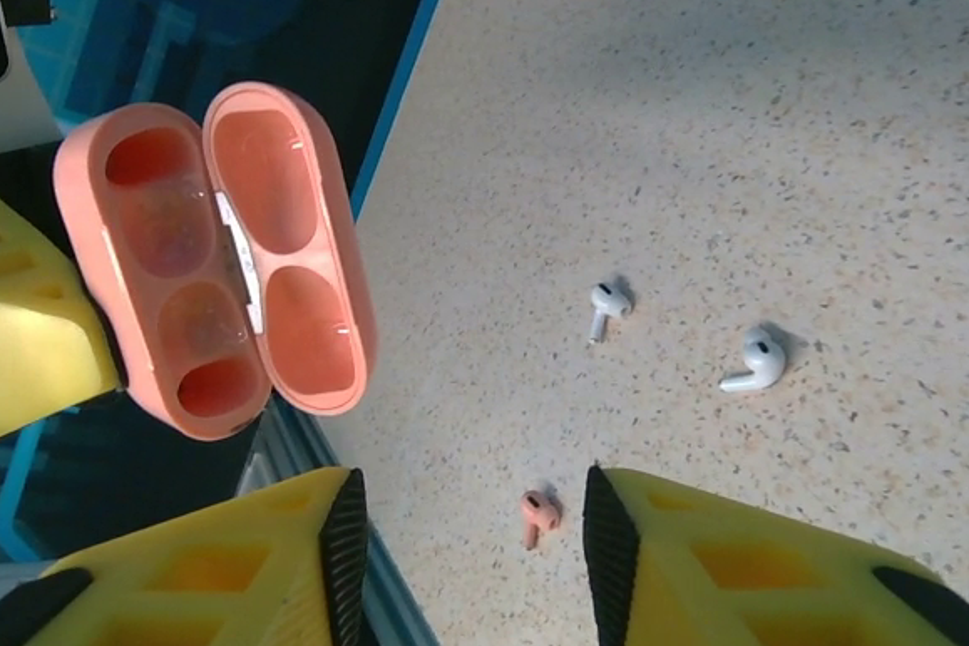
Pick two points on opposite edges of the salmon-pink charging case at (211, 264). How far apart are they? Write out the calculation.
True size ~ 4.9 cm
Opposite edges: (91, 291), (354, 232)
Size in the image = sqrt((354 - 91)**2 + (291 - 232)**2) = 270 px
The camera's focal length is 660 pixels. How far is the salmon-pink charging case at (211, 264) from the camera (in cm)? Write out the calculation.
Distance from the camera = focal length * true size / size in the image = 660 * 4.9 / 270 = 12.0 cm
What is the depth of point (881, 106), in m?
0.260
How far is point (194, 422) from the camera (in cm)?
11.9
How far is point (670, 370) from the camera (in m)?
0.310
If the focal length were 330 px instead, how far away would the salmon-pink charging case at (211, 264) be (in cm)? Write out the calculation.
Distance from the camera = focal length * true size / size in the image = 330 * 4.9 / 270 = 6.0 cm
